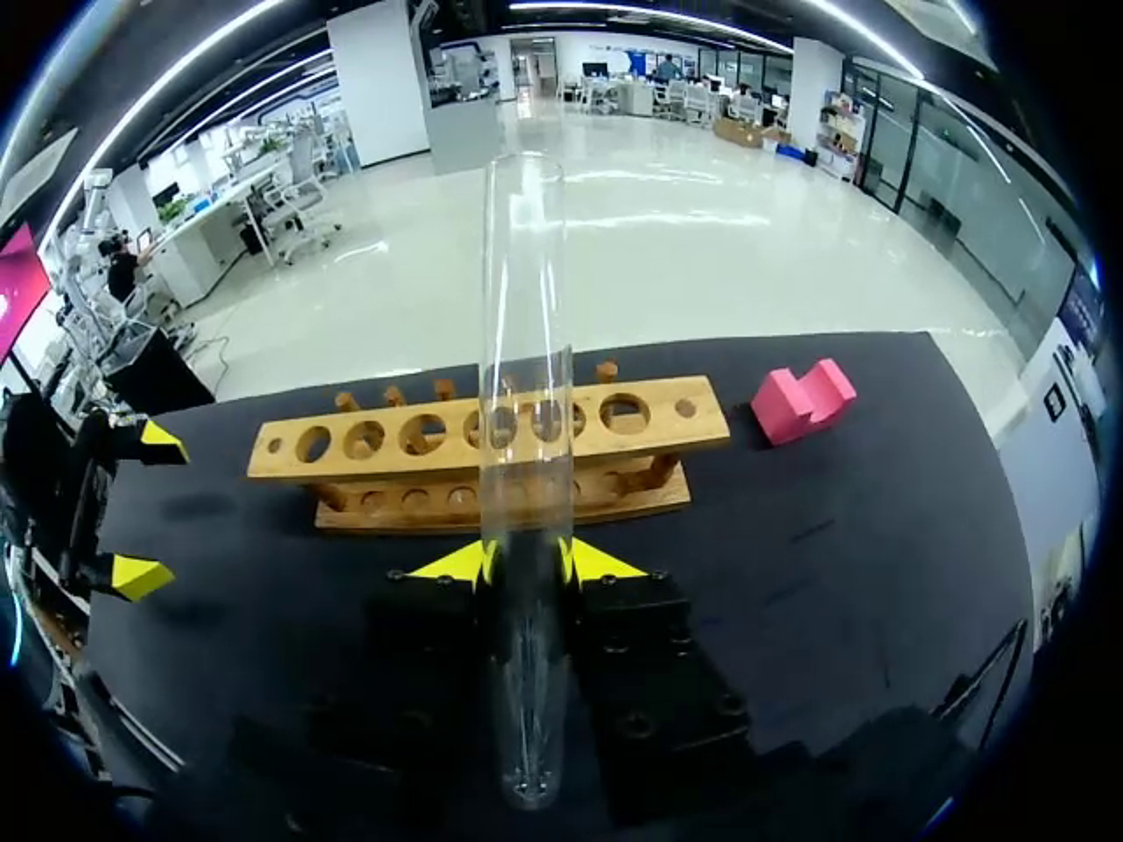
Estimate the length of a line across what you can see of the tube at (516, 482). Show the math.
Real size ≈ 2.4 cm
Opposite edges: (479, 482), (572, 482)
Size in pixels = 572 - 479 = 93 px
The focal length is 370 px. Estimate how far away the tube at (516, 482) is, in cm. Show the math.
Depth = focal length · real size / size in pixels = 370 · 2.4 / 93 = 9.5 cm
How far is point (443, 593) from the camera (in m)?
0.074
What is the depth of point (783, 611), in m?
0.163
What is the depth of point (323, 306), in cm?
181.5
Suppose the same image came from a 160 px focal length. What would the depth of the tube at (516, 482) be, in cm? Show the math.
Depth = focal length · real size / size in pixels = 160 · 2.4 / 93 = 4.1 cm
